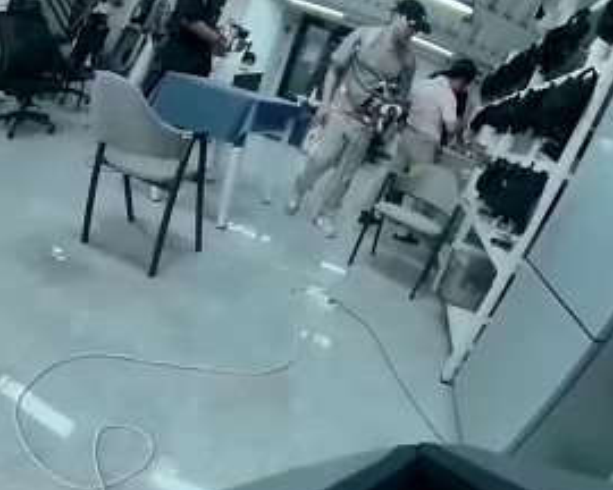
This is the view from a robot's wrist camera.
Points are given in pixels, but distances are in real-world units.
What distance separates point x=139, y=134 from point x=101, y=148? A rough figure will do. Reply in plain English.
Answer: I get 0.35 meters.
what depth is point x=491, y=425 at
A rough figure will do. Reply in plain English.
Answer: Close to 0.90 meters.
Where along the depth axis is point x=305, y=452, counting from the camera? A rough figure will do. Reply in plain English.
Answer: Roughly 0.95 meters.
Point x=591, y=141 to point x=305, y=452, how far? A rough figure will do. Reply in plain English.
Answer: approx 1.38 meters
Point x=398, y=232 — depth? A rough figure will do. Reply in plain English.
Answer: 3.03 meters.
Looking at this photo, is point x=591, y=141 farther from the camera than point x=139, y=134?
Answer: no
